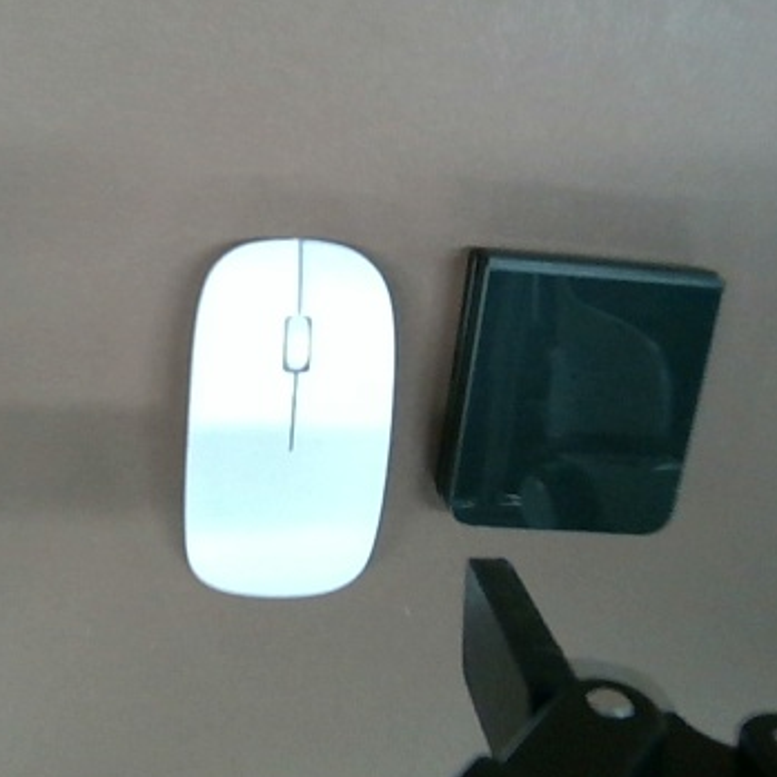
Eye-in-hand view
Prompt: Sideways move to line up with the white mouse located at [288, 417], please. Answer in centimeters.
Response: right: 1.6 centimeters

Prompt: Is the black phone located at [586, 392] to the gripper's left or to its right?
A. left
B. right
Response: B

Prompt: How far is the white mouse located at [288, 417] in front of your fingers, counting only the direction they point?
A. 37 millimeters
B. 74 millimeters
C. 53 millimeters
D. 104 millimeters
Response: B

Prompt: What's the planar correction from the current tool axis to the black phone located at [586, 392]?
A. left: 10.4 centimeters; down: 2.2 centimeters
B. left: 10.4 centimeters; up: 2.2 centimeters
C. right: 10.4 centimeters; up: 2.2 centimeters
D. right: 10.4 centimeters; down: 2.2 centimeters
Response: C

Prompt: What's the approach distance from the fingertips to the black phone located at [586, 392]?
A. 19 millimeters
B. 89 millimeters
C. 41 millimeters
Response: B

